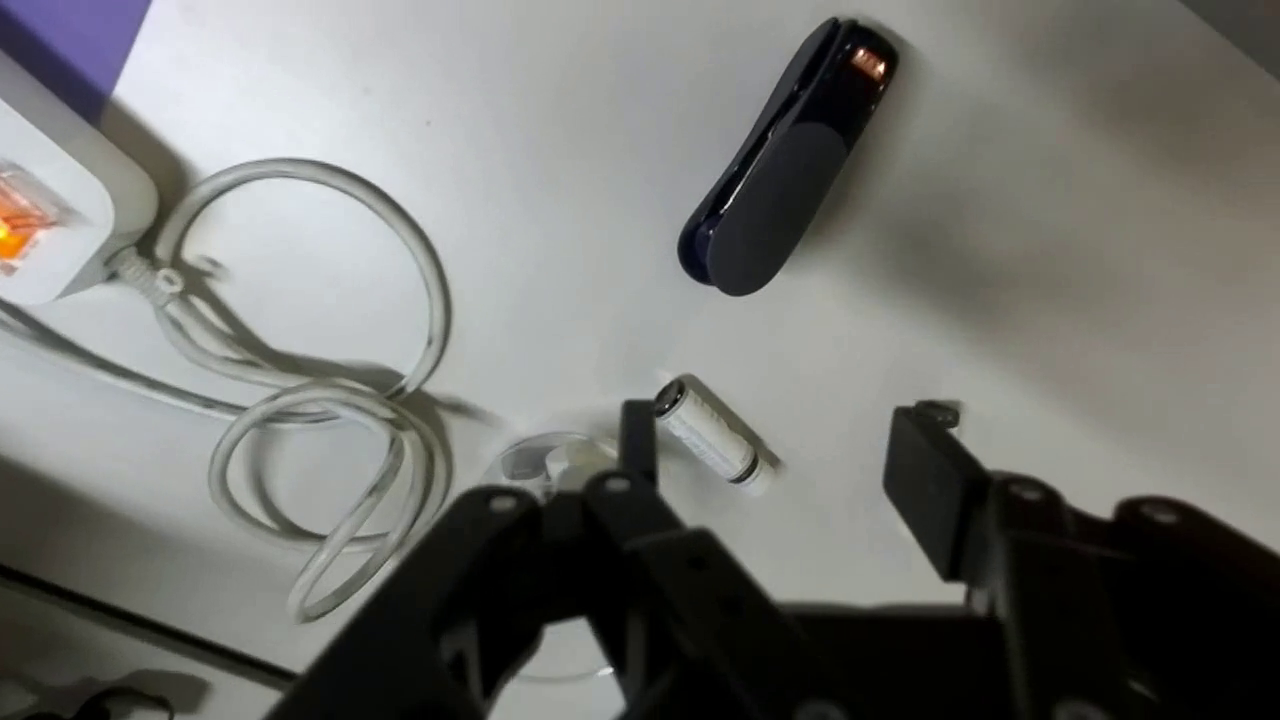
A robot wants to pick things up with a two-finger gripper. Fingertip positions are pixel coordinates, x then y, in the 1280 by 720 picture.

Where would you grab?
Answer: [[688, 465], [748, 414]]

